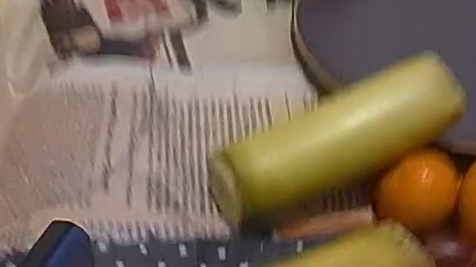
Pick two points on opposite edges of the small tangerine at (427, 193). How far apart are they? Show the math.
True size ≈ 3.4 cm
Edges: (386, 173), (456, 207)
Size in the image = sqrt((456 - 386)^2 + (207 - 173)^2) = 78 px
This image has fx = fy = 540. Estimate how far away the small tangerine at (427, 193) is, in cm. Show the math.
Distance = focal length * true size / size in the image = 540 * 3.4 / 78 = 23.5 cm
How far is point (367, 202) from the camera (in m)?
0.237
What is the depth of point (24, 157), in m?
0.231
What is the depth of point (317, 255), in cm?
18.3
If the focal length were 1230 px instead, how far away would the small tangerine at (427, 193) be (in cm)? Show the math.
Distance = focal length * true size / size in the image = 1230 * 3.4 / 78 = 53.6 cm
